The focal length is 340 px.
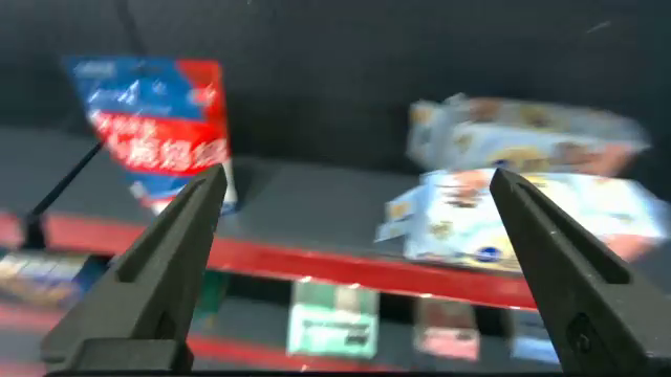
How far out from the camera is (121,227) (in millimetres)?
399

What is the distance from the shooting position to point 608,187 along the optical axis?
307 millimetres

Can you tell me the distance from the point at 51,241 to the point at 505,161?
1.815ft

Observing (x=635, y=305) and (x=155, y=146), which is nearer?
(x=635, y=305)

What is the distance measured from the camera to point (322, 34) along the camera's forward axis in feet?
1.678

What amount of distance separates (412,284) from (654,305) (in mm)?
322

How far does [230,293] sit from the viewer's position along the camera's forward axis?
73.8 cm

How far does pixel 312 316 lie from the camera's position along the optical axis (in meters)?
0.665

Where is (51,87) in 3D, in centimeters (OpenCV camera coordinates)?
(-46.0, -17.8, 56.1)

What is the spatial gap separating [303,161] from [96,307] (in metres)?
0.406

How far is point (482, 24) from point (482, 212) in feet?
1.029

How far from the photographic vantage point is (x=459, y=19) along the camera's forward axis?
18.59 inches

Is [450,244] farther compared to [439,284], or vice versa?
[439,284]

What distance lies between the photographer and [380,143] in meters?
0.500

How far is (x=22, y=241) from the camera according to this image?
0.413m

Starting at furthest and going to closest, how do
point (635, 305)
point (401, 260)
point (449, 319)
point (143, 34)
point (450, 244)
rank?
point (449, 319) → point (143, 34) → point (401, 260) → point (450, 244) → point (635, 305)

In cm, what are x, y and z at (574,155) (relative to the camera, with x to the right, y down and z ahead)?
(27.3, -4.6, 38.6)

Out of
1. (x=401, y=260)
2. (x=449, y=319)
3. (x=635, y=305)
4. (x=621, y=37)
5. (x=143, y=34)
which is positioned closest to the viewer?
(x=635, y=305)

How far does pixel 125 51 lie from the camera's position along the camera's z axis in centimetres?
57.3

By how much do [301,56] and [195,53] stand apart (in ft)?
0.583

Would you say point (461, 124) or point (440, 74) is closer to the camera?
point (461, 124)

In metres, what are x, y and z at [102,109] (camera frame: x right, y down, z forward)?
(-0.220, -0.082, 0.326)

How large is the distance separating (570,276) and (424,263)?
300 millimetres
